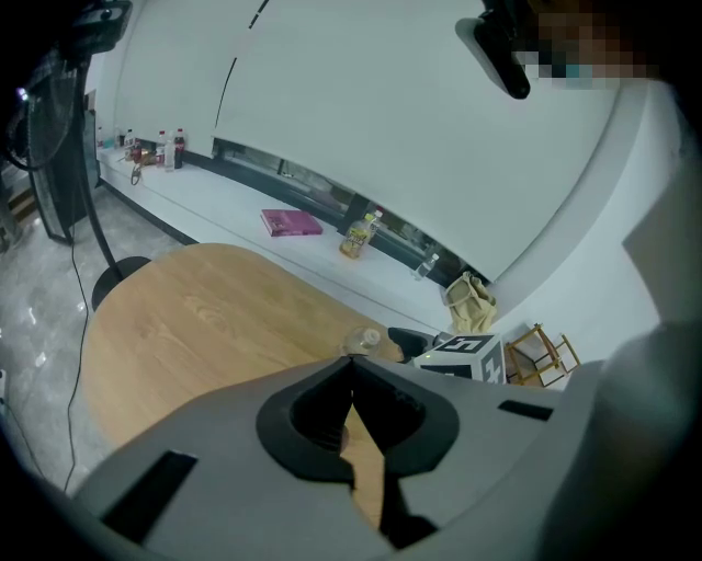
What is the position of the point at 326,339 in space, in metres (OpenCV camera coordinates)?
(-0.050, 0.129, 0.347)

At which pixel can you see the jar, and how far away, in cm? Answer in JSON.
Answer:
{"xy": [365, 341], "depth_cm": 27.9}

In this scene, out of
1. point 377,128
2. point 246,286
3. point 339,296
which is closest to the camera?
point 246,286

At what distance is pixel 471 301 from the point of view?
2.375ft

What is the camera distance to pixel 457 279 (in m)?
0.833

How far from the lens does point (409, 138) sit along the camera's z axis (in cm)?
49.3

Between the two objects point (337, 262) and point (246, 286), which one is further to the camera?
point (337, 262)

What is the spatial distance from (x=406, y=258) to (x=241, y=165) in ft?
3.884

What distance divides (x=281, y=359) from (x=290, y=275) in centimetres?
21.7

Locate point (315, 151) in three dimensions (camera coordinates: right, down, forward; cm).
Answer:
(-13.7, -52.1, 56.8)

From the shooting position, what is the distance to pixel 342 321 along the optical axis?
396mm

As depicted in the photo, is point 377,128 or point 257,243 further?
point 257,243

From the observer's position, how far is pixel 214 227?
623mm

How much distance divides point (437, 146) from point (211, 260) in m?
0.833

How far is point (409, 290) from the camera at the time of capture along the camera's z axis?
0.782 meters

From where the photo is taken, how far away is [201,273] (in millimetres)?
305

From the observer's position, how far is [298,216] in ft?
2.390

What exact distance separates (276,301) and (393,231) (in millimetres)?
837
